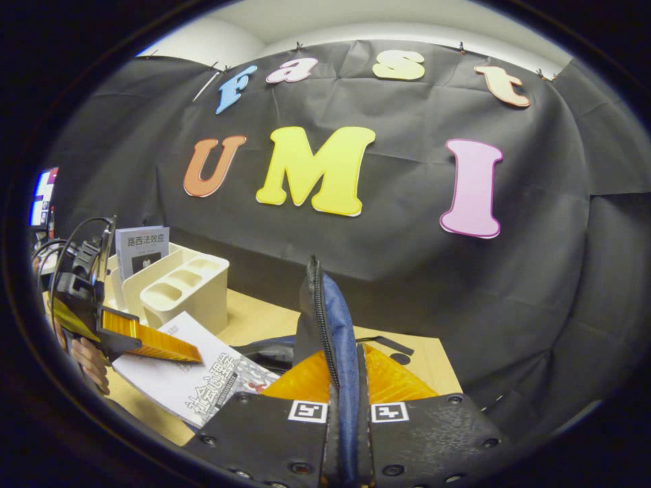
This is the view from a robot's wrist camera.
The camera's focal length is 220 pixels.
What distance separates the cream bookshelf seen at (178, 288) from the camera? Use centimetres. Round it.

38 centimetres

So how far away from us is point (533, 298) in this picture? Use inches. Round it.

15 inches

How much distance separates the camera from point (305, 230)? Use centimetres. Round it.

63 centimetres

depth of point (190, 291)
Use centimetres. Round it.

35 centimetres

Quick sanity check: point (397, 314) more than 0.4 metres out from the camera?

yes

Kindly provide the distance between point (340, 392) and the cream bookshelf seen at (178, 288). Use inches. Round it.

17 inches

